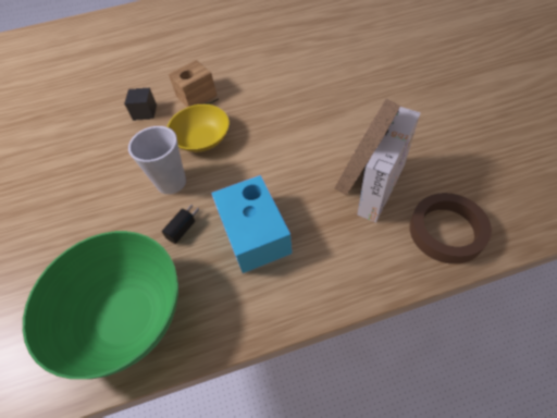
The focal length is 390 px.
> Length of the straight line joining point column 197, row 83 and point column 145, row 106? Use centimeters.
10.6
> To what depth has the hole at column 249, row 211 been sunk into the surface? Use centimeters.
0.7
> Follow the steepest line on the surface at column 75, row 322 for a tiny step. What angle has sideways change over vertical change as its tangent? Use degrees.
49
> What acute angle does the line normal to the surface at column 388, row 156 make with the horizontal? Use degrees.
89
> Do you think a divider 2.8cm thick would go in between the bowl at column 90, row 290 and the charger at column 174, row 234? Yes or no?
Yes.
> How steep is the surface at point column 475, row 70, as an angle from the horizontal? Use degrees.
0
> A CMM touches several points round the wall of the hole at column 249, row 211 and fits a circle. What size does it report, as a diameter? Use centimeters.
2.0
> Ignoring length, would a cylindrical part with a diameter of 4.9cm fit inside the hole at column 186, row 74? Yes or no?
No.
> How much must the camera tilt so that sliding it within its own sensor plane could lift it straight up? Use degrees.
56
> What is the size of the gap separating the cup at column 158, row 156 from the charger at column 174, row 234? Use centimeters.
4.8
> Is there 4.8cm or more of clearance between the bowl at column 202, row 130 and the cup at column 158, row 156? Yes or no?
No.
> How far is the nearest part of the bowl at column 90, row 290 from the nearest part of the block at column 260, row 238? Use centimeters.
7.8
